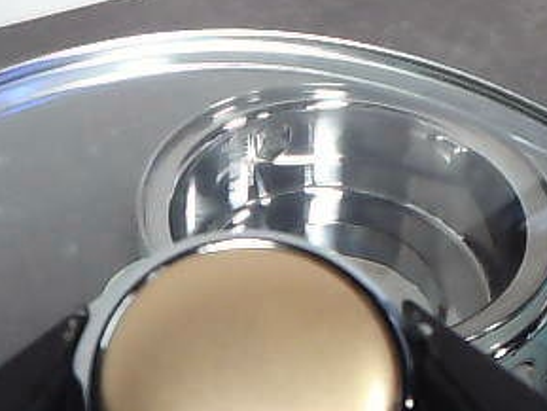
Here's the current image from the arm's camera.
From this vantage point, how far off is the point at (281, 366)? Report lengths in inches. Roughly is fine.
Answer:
I'd say 4 in.
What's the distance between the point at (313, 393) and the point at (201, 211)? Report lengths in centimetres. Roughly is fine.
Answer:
40 cm
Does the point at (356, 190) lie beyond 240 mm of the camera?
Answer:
yes
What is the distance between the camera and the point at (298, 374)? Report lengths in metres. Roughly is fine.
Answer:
Estimated at 0.10 m.
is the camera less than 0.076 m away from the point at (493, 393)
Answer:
no
